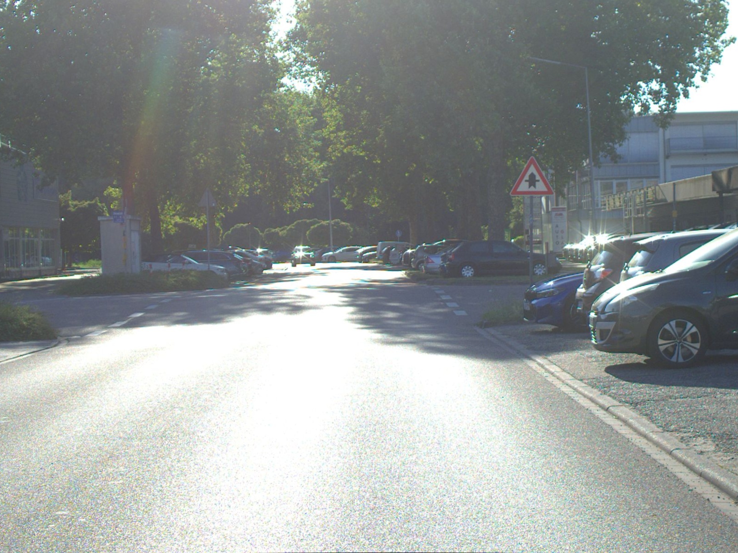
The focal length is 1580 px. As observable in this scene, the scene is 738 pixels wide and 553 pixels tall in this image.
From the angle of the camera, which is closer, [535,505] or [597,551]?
[597,551]

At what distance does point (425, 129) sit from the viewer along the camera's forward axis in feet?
238

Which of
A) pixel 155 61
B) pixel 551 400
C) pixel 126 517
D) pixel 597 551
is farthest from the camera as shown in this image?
pixel 155 61

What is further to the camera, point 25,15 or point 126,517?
point 25,15

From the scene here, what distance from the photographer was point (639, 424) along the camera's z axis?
13.4 meters

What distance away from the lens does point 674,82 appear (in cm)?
6450

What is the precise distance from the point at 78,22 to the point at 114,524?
2300 inches

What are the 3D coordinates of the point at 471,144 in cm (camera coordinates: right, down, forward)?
(401, -511, 6171)

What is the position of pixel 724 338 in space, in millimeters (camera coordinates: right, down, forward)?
(3945, 682, 17503)

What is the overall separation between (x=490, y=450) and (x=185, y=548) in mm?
4135

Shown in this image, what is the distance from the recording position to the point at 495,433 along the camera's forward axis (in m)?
13.1

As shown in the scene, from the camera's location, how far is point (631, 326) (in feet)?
57.9

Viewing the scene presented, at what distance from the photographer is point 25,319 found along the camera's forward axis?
100.0 ft

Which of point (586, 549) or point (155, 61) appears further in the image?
point (155, 61)

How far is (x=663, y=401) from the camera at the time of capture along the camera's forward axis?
14758mm

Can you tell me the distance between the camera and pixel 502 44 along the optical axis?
61035 mm

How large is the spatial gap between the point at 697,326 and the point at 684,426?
4.73m

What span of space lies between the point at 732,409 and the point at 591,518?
16.5 ft

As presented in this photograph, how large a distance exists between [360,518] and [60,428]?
5.51 metres

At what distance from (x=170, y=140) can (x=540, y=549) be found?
63.5 m

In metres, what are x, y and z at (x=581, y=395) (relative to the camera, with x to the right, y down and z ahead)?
(2.17, 1.21, 16.18)

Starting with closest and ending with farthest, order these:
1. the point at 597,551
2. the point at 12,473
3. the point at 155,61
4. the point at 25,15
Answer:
1. the point at 597,551
2. the point at 12,473
3. the point at 25,15
4. the point at 155,61

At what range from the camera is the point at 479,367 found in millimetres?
19681
